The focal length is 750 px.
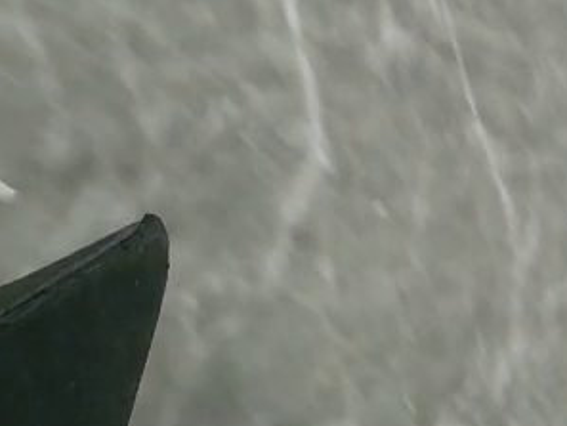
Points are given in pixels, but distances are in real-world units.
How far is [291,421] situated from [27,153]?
6.34 inches

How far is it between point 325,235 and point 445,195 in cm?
8.3

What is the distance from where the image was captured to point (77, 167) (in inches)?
12.66

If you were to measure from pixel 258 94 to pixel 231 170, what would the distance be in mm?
41

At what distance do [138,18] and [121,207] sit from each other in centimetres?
8.6

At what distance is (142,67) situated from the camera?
0.340m

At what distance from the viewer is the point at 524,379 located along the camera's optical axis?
0.419 meters

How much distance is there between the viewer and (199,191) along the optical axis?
34.4 centimetres

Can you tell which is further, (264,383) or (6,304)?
(264,383)

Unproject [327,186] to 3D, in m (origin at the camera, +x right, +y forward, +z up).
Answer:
(0.023, 0.376, 0.014)

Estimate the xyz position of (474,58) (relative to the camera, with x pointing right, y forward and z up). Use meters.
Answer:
(0.116, 0.439, 0.094)

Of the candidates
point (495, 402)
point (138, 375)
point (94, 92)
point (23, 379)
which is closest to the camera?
point (23, 379)

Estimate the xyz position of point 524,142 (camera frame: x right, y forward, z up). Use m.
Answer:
(0.150, 0.449, 0.044)

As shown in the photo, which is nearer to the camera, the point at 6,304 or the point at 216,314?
the point at 6,304

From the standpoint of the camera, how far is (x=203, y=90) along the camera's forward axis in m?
0.353

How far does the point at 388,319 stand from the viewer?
38.2 centimetres

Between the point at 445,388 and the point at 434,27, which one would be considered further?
the point at 434,27

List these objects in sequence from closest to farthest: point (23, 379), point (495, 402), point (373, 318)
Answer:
point (23, 379) < point (373, 318) < point (495, 402)

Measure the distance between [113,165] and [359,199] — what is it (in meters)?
0.124

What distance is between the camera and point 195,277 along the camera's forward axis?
0.338 m

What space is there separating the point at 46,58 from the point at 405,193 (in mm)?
187

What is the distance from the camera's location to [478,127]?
432 millimetres

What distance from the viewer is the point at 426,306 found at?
39.4 centimetres
